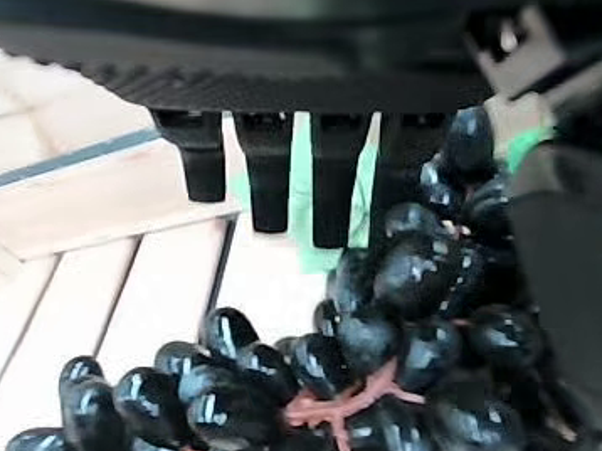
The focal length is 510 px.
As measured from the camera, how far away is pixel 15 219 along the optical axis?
0.319 m

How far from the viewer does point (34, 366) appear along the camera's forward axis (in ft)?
0.824

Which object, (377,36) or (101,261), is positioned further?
(101,261)

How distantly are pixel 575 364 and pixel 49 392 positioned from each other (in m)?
0.236

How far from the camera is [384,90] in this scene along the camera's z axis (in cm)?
6.9

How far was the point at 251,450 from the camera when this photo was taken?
0.140 metres

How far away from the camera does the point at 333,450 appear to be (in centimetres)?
13.2

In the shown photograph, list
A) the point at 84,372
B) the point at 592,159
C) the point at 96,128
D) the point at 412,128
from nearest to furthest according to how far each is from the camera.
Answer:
the point at 592,159 < the point at 412,128 < the point at 84,372 < the point at 96,128

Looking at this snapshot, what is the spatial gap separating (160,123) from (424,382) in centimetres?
9.0

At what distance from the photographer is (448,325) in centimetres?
13.0

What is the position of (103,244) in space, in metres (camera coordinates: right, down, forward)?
(-0.115, 0.011, 0.295)

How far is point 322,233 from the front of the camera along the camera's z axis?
15.6 cm

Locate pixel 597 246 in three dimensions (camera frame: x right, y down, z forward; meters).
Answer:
(0.034, 0.003, 0.060)

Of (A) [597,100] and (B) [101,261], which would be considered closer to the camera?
(A) [597,100]

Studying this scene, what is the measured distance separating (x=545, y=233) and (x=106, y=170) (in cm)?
26.6

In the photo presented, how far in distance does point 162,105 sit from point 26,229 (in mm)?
287

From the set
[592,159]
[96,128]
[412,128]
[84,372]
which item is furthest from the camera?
[96,128]

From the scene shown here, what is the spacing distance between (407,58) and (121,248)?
9.97 inches

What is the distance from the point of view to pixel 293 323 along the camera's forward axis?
20.5 centimetres

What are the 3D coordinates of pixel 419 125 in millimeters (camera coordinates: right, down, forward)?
(26, -22, 116)

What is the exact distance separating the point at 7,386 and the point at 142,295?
0.081 metres

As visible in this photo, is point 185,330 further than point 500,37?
Yes

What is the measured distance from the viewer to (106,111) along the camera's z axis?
26.5 cm
